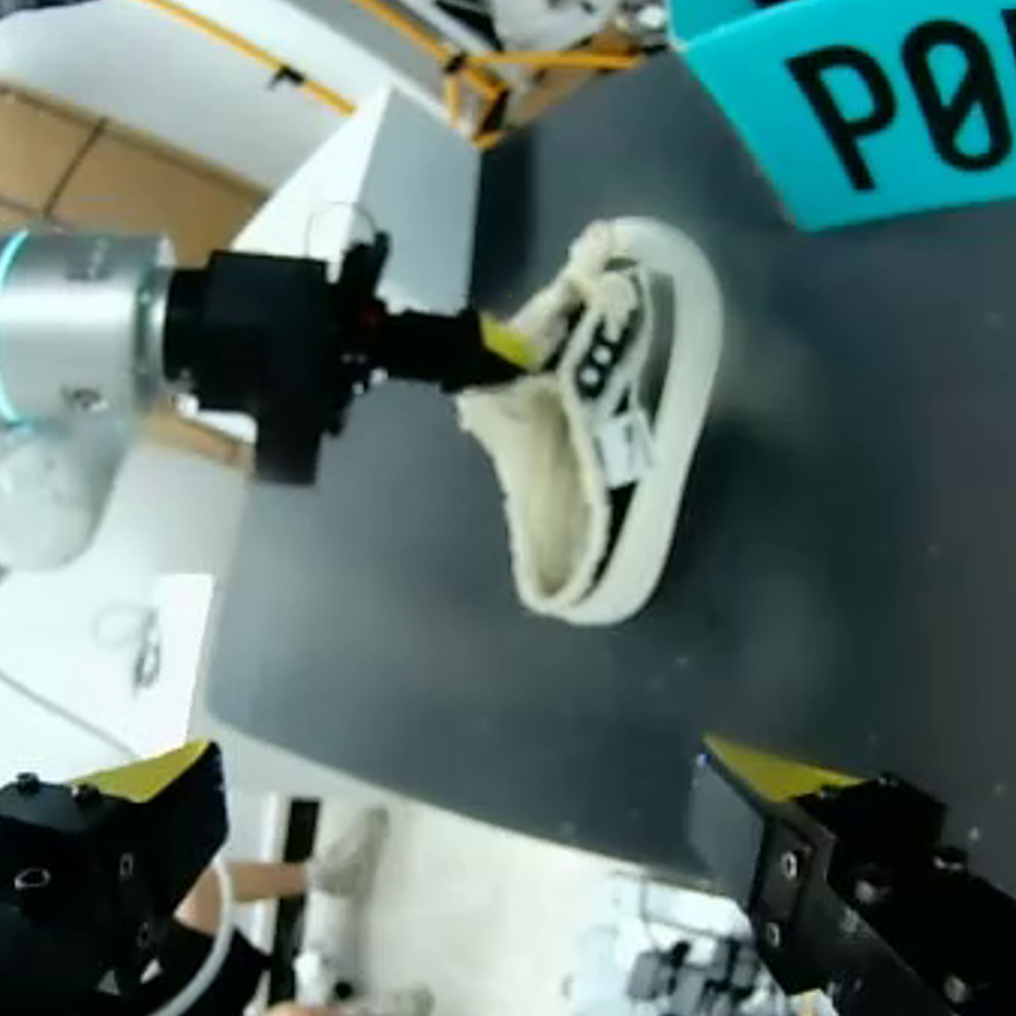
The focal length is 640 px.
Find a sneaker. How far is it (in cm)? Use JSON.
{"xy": [590, 440], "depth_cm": 31.2}
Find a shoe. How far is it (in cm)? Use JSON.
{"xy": [344, 867], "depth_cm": 147.6}
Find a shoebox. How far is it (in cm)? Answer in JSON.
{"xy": [897, 73], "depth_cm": 18.6}
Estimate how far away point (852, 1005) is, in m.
0.047
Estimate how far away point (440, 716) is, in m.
0.443
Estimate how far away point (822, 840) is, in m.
0.065
